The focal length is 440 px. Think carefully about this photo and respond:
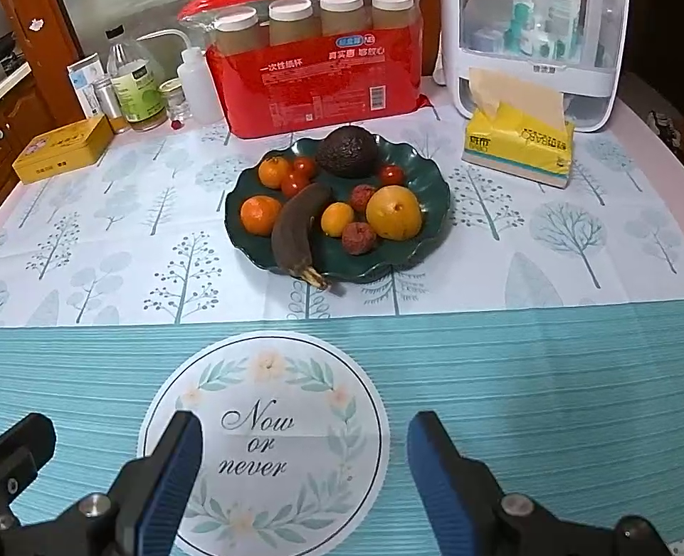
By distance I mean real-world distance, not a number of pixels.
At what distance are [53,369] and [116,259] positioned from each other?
15.4 cm

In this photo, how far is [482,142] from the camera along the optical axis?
487 millimetres

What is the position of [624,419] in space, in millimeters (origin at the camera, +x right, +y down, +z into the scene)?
(237, 111, 291)

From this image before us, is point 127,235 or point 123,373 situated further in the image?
point 127,235

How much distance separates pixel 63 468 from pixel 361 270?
32.8cm

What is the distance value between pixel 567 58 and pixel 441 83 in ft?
0.782

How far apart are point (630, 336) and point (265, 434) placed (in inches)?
13.36

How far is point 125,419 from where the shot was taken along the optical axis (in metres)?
0.330

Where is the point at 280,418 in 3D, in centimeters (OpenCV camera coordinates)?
(-4.8, 11.0, 32.5)

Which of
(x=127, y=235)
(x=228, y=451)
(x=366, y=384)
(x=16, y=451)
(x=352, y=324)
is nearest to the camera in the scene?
(x=16, y=451)

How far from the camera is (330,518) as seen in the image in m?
0.271

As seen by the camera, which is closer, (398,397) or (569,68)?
(398,397)

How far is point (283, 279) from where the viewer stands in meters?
0.420

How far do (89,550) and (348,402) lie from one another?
0.278 meters

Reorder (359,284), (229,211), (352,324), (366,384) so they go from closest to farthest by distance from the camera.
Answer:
(366,384) < (352,324) < (359,284) < (229,211)

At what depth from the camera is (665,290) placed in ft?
1.206

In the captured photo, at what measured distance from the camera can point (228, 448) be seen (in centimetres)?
31.0

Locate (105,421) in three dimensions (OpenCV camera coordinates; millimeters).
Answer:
(-208, 125, 329)

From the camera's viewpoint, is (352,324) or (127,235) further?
(127,235)

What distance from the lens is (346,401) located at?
33.1cm

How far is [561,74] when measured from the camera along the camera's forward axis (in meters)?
0.483

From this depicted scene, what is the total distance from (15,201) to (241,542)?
0.695m

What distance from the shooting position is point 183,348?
376 millimetres
